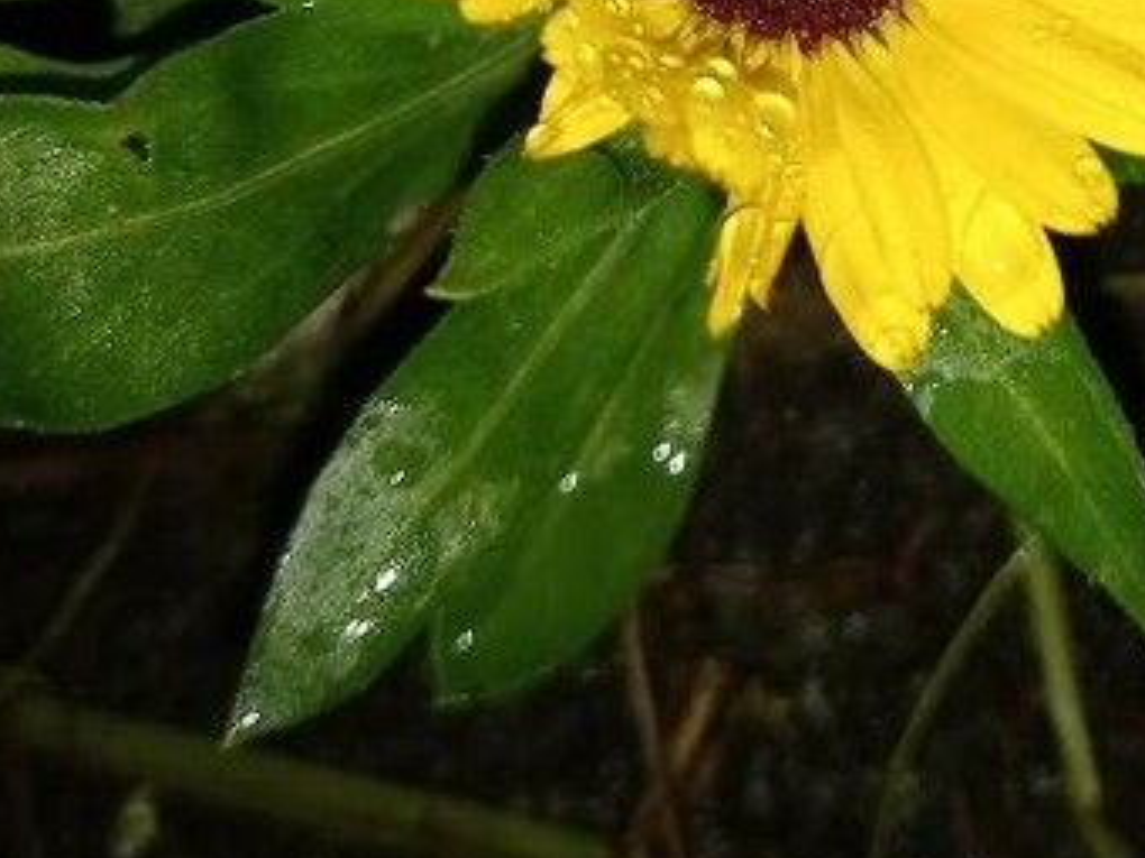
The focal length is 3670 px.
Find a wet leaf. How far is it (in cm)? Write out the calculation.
Pixel: (503, 466)
Opposite edges: (240, 735), (712, 203)
Size in the image = √((712 − 240)² + (735 − 203)²) = 711 px
True size ≈ 4.8 cm
Depth = focal length × true size / size in the image = 3670 × 4.8 / 711 = 24.8 cm
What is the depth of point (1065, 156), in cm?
22.3
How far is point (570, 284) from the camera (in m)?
0.249
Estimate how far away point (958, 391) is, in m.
0.234
